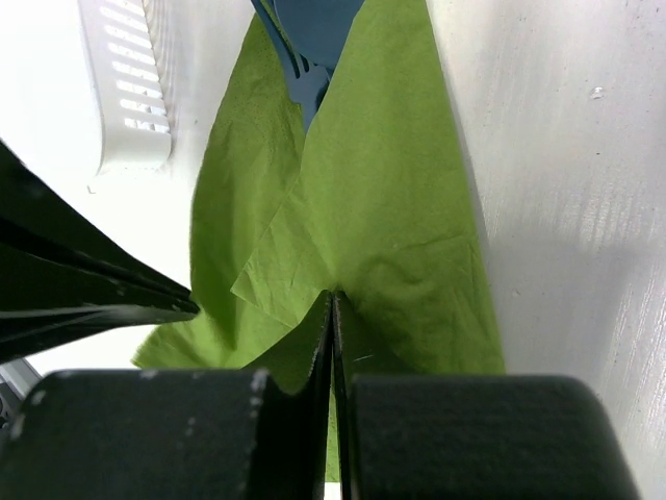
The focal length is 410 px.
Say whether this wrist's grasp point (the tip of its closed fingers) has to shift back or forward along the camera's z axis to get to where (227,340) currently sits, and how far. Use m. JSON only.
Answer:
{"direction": "forward", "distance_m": 0.037}

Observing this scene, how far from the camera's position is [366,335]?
0.10 meters

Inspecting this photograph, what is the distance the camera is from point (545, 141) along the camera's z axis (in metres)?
0.11

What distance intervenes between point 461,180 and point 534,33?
1.66 inches

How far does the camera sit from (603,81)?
0.326 ft

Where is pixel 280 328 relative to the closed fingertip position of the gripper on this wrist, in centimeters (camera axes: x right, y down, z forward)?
(-2.1, 1.6, 1.8)

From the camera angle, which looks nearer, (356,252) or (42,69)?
(356,252)

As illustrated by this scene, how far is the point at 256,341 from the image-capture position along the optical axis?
0.581ft

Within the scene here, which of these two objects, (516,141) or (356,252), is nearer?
(516,141)

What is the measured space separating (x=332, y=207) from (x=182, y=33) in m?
0.13

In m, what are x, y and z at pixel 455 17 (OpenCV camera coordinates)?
(0.036, -0.069, 0.120)

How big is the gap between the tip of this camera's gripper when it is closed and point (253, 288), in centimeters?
4.0

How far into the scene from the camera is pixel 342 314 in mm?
120

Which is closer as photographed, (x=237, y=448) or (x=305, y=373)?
(x=237, y=448)

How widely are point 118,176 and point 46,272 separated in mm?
122

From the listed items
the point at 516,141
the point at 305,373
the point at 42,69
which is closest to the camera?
the point at 305,373

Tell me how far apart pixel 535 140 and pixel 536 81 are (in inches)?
0.60

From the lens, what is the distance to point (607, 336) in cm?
10.3

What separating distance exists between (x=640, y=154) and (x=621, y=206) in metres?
0.01

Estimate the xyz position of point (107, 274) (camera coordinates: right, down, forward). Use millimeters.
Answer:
(-68, 8, 121)

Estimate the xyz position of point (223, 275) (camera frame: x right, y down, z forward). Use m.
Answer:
(-0.051, 0.012, 0.184)

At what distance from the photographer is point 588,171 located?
102 mm

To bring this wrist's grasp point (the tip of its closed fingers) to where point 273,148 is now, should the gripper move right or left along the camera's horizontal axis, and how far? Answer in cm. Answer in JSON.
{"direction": "left", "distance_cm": 2.3}

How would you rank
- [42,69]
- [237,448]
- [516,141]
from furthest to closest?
[42,69]
[516,141]
[237,448]

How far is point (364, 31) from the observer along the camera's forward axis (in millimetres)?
128

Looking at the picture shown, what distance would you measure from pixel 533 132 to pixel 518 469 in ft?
0.33

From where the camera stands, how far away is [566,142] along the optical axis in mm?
105
